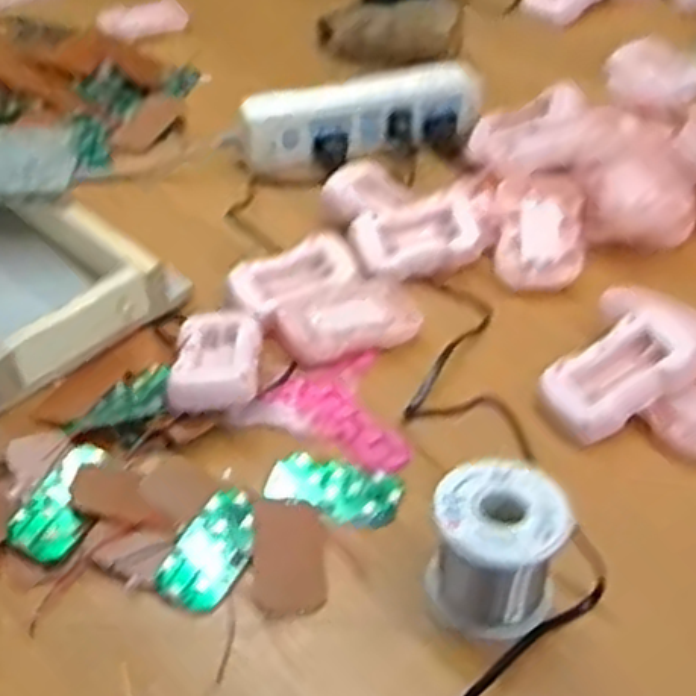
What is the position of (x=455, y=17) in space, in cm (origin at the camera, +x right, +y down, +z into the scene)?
(9.1, -28.6, 91.4)

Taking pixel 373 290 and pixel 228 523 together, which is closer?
pixel 228 523

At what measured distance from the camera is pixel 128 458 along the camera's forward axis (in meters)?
0.568

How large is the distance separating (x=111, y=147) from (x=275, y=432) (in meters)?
0.363

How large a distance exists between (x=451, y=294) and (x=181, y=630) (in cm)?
30.6

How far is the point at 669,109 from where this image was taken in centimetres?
78.7

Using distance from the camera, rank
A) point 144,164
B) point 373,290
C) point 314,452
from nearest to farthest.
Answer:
point 314,452 < point 373,290 < point 144,164

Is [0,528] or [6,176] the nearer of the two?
[0,528]

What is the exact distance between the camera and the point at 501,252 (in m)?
0.700

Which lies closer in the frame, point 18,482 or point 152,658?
point 152,658

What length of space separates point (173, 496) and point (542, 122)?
1.332 ft

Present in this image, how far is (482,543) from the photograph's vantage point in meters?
0.454

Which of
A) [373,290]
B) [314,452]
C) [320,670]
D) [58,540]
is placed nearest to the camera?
[320,670]

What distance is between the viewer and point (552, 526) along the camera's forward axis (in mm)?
454

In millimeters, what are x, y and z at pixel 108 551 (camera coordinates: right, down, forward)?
(-129, 110, 512)

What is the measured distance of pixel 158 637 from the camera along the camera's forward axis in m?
0.479

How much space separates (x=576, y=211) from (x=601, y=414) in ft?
0.620

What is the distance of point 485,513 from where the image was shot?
46.5 cm

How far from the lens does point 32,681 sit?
0.461 meters

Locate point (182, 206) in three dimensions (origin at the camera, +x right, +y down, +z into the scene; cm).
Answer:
(-13.4, -11.3, 80.1)

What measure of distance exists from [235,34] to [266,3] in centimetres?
5.9

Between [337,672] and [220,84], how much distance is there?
60.7 cm

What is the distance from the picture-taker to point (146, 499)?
53.9 centimetres
